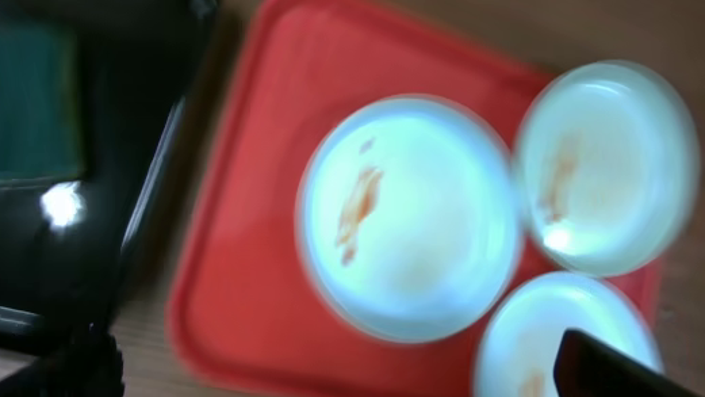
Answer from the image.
Is the green sponge less or more of a hazard to an arm working on the right side of the view than to one on the left?
less

In a left-right flipped copy of this image, is the gripper to the right or left of the green sponge?
left

